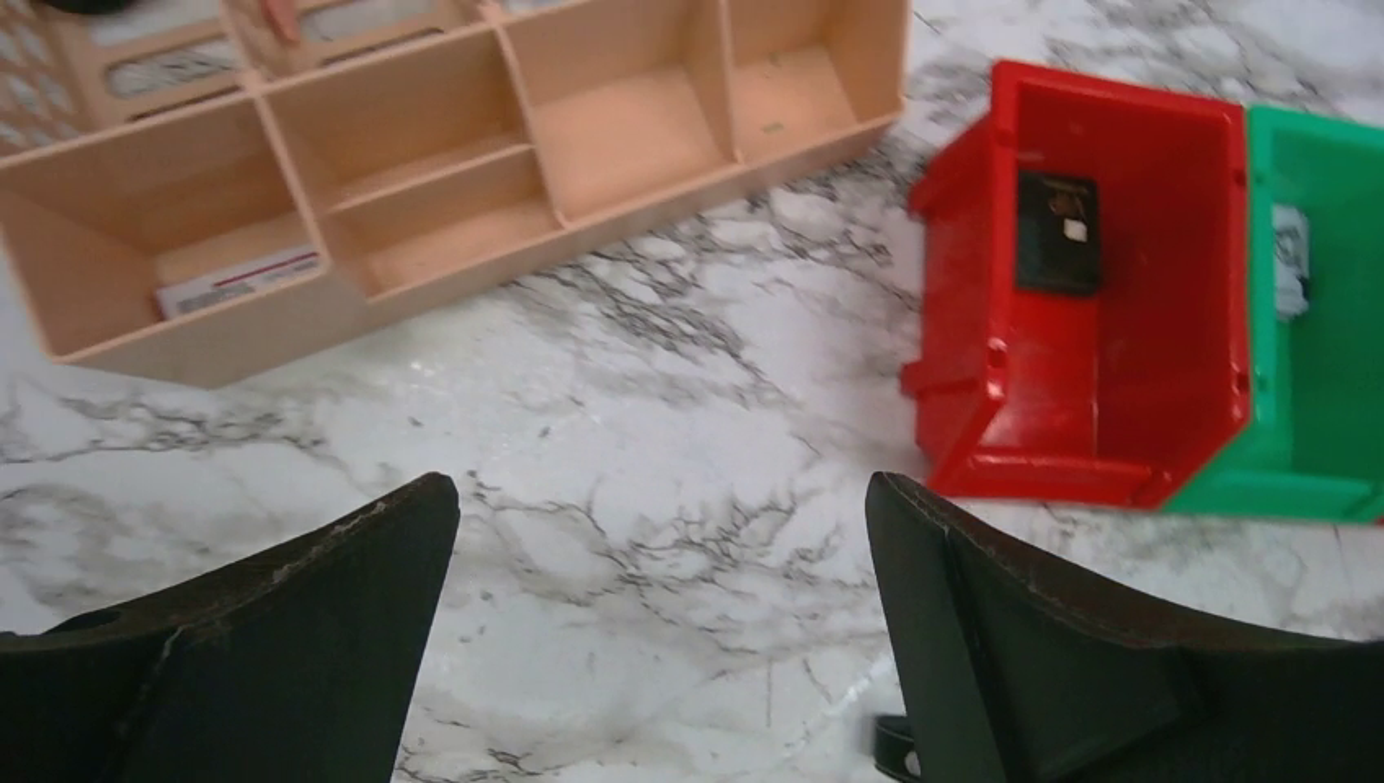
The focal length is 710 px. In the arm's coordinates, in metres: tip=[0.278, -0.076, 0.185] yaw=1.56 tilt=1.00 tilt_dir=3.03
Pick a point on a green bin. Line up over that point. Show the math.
Green bin: at (1314, 376)
Spot straight below the gripper: (613, 488)
Offset right in the picture ≈ 0.370 m
Offset up in the picture ≈ 0.060 m
Picture right, in the arm's axes = (cos(yaw), sin(yaw)) = (cos(1.56), sin(1.56)) = (0.011, 1.000)
Picture up, in the arm's axes = (-sin(yaw), cos(yaw)) = (-1.000, 0.011)
Move = offset right × picture right + offset up × picture up = 0.370 × (0.011, 1.000) + 0.060 × (-1.000, 0.011) = (-0.056, 0.371) m
Target = tip + move = (0.278, -0.076) + (-0.056, 0.371) = (0.222, 0.295) m
Length of the move = √((-0.056)² + 0.371²) = 0.375 m
Lined up before moving (within 0.02 m)? 0.375 ≥ 0.02, so no
